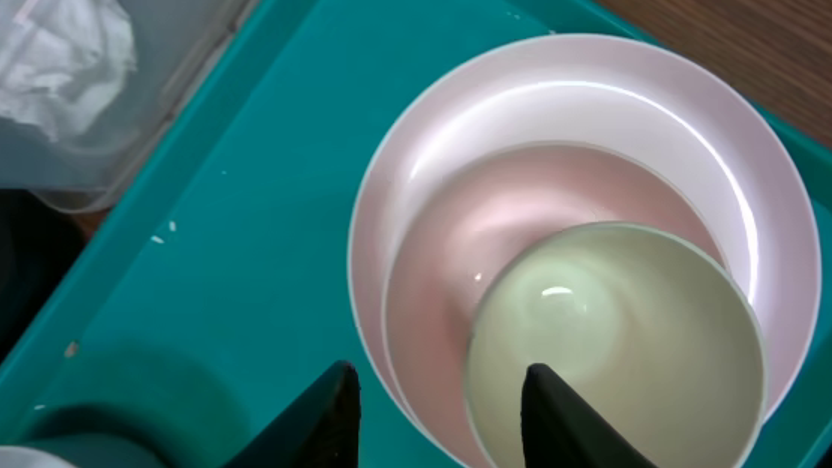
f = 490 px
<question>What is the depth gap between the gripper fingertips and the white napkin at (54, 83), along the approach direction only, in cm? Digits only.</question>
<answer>15.0</answer>
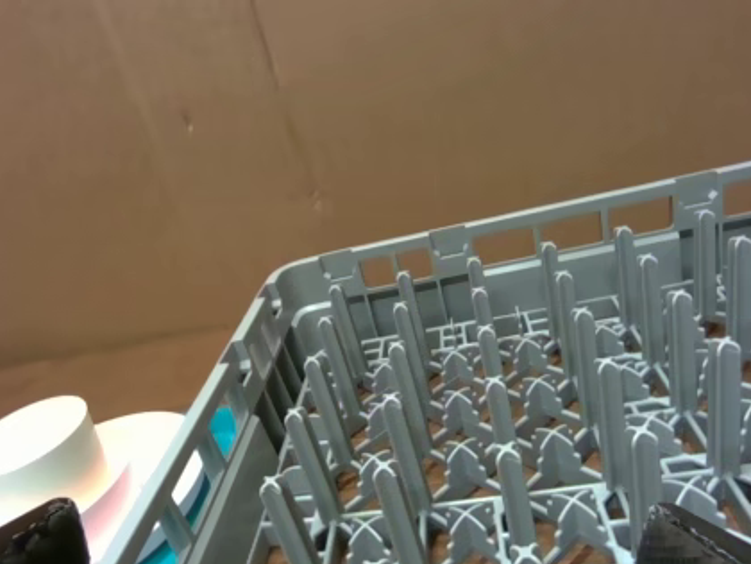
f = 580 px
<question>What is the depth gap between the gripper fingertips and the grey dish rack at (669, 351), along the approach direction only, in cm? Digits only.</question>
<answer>23.0</answer>
